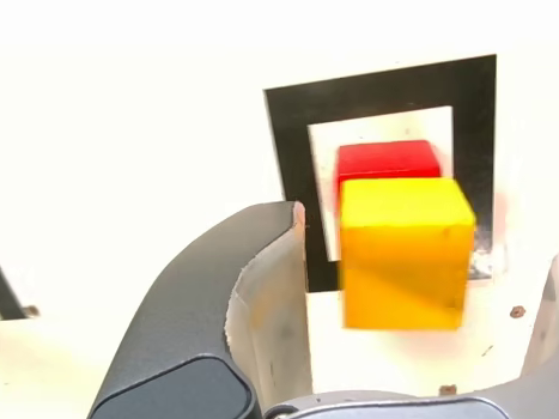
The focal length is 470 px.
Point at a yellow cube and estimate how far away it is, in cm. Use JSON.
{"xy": [406, 229], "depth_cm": 14.4}
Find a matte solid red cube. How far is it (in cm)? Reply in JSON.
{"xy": [403, 159], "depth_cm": 18.7}
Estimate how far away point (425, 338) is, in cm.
25.8
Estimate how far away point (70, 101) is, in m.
0.215
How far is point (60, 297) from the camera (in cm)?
27.1
